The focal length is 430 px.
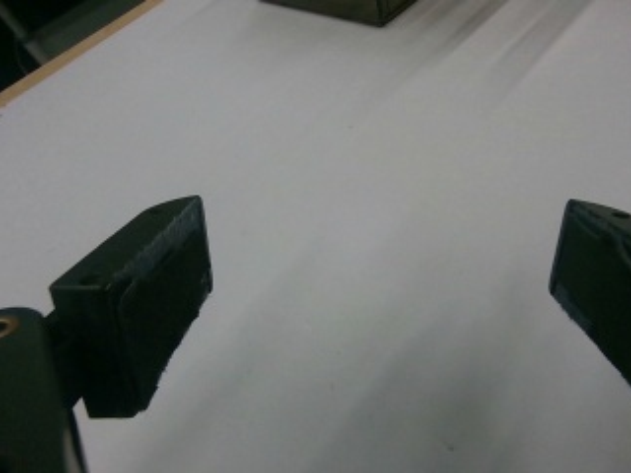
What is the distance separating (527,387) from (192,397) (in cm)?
10.7

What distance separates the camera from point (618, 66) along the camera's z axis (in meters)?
0.18

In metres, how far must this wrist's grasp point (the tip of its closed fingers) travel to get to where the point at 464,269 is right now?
0.06

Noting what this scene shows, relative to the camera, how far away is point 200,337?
16.2 cm

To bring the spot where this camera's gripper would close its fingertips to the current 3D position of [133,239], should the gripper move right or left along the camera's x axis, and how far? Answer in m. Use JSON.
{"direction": "left", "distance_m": 0.048}

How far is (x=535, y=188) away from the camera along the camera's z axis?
15.4cm

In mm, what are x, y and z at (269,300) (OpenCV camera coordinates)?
(-17, 24, 163)

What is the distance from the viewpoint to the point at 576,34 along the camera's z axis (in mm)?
201

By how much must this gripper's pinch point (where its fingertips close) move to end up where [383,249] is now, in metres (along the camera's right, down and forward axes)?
(0.012, 0.009, 0.053)

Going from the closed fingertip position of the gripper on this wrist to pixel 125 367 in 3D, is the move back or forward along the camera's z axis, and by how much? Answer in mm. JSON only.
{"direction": "back", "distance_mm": 35}

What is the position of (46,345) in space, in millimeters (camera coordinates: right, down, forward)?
(-39, 16, 65)

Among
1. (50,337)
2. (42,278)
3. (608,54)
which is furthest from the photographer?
(42,278)

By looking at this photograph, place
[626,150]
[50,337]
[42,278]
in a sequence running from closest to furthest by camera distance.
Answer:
[50,337] < [626,150] < [42,278]

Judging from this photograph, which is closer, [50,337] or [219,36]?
[50,337]

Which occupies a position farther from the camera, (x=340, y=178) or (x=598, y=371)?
(x=340, y=178)

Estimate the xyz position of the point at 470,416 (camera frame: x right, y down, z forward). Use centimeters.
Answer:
(4.3, 5.0, 11.6)

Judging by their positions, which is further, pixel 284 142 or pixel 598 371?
pixel 284 142

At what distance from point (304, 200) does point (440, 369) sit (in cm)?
9.5

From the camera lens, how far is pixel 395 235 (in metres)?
0.16

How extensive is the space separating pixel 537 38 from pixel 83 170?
26.3cm

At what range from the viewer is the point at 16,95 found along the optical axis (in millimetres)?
370

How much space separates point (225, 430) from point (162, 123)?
0.20 meters

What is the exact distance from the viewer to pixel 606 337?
0.08 m

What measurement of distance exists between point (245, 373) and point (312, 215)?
6.9 cm

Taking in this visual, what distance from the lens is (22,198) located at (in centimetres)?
26.6

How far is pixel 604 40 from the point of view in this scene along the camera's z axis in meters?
0.19

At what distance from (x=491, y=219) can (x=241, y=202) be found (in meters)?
0.11
